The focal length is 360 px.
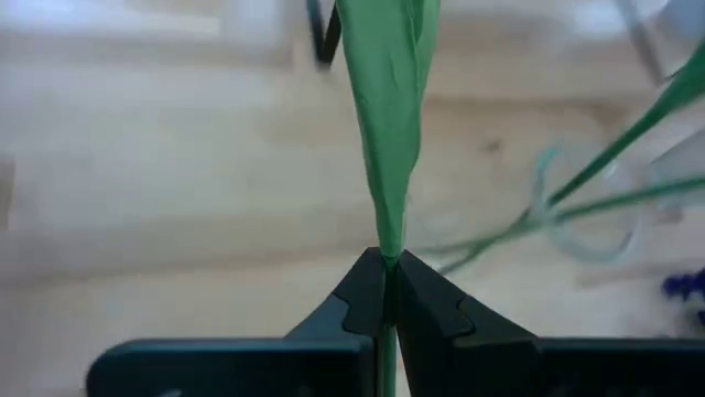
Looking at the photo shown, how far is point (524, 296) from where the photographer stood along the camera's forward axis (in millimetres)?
275

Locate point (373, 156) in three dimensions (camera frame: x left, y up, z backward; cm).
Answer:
(-0.5, 1.2, -9.6)

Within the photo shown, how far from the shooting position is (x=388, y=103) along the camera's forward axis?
0.093 meters

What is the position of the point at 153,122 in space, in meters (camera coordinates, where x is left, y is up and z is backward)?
(0.136, 0.053, -0.238)

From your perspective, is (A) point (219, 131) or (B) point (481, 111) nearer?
(A) point (219, 131)

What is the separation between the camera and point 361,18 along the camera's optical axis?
87 millimetres

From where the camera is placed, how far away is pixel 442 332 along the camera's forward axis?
2.39 inches

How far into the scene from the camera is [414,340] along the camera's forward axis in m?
0.077

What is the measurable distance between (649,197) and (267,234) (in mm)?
364

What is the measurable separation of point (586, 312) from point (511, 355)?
308 mm

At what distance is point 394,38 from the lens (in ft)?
0.293

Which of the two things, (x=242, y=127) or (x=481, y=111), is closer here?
(x=242, y=127)

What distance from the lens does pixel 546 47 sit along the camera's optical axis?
0.374m

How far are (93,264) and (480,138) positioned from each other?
297mm

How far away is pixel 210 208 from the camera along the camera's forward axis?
0.759 ft

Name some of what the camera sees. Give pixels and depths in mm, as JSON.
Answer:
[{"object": "green flower stem", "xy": [386, 121], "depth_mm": 94}]

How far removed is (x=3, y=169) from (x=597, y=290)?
42.7 cm

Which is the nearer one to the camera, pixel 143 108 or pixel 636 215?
pixel 143 108
